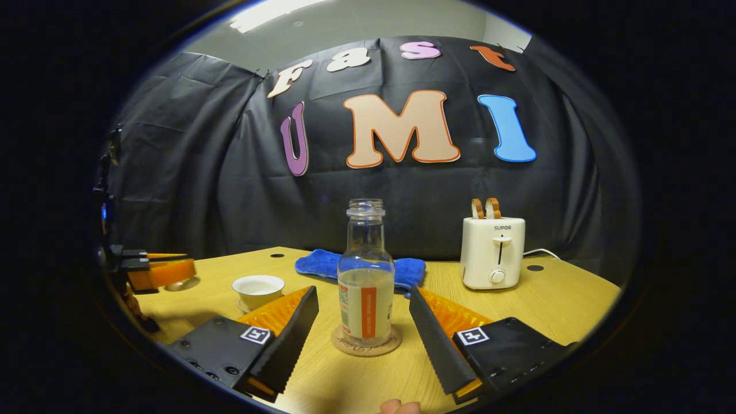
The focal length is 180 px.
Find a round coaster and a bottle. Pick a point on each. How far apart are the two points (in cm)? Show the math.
Round coaster: at (389, 345), depth ≈ 19.6 cm
Bottle: at (366, 269), depth ≈ 18.8 cm
Gap in the image plane ≈ 15.1 cm
Depth gap = 19.6 − 18.8 = 0.8 cm
Straight-line distance = √(gap in the image plane² + depth gap²) = √(15.1² + 0.8²) = 15.1 cm
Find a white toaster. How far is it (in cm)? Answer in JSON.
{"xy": [491, 253], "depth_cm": 31.2}
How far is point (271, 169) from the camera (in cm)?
81.9
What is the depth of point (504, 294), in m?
0.29
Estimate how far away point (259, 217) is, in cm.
86.1
